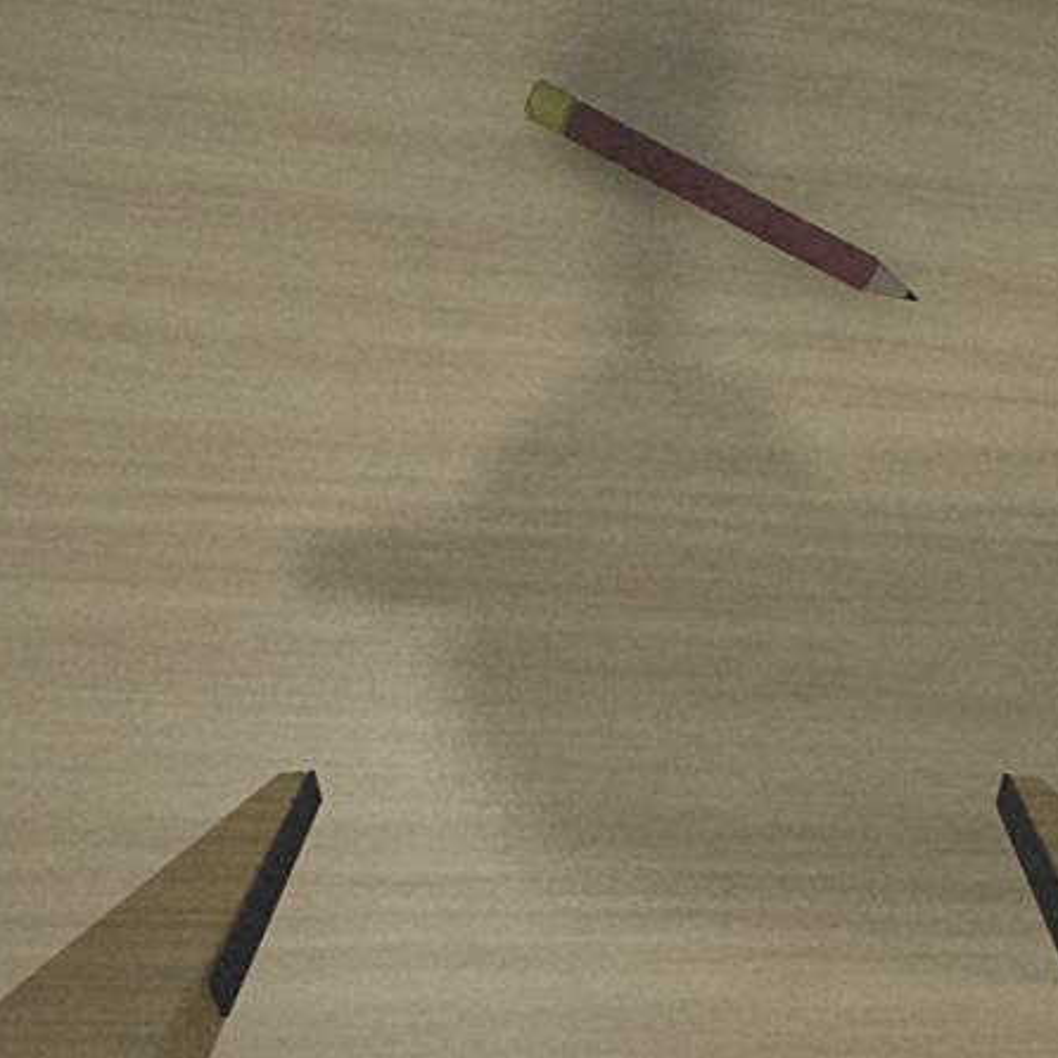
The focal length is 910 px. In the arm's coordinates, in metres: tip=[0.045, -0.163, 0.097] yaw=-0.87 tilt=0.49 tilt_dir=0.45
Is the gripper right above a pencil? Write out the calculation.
Pencil: at (710, 190)
Spot straight below the gripper: (607, 654)
Offset right in the picture ≈ 0.020 m
Offset up in the picture ≈ 0.092 m
Picture right, in the arm's axes = (cos(yaw), sin(yaw)) = (cos(-0.87), sin(-0.87)) = (0.645, -0.764)
Picture up, in the arm's axes = (-sin(yaw), cos(yaw)) = (0.764, 0.645)
Move = offset right * picture right + offset up * picture up = 0.020 * (0.645, -0.764) + 0.092 * (0.764, 0.645) = (0.083, 0.044) m
New position = tip + move = (0.045, -0.163) + (0.083, 0.044) = (0.128, -0.119) m
Distance to move = sqrt(0.083^2 + 0.044^2) = 0.094 m
Lined up (within 0.02 m)? 0.094 >= 0.02, so no
